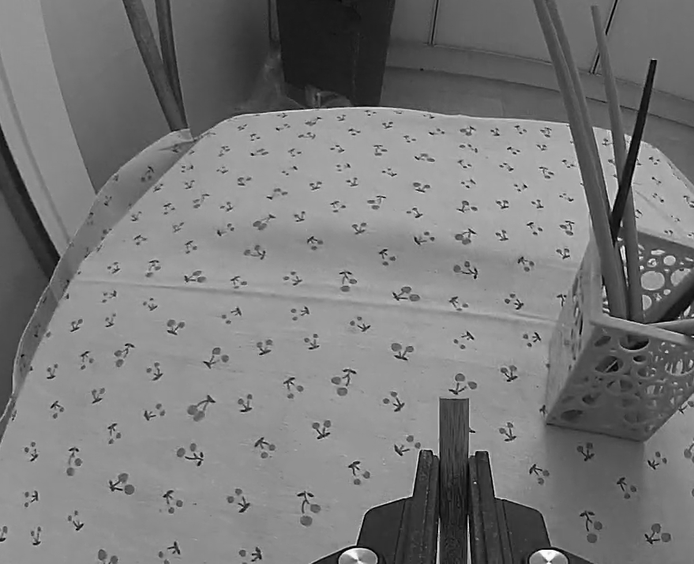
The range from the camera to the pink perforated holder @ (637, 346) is 18.5 cm.
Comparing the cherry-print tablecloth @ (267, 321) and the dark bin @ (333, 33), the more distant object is the dark bin.
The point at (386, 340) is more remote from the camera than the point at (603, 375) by 9.3 cm.
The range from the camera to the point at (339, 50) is 85.1 cm.
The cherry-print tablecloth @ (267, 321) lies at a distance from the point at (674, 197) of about 38.8 cm.
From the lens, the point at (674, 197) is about 39.1 cm away.
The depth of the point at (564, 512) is 21.9 cm.
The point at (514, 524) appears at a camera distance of 7.9 cm.
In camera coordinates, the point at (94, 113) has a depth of 53.7 cm.
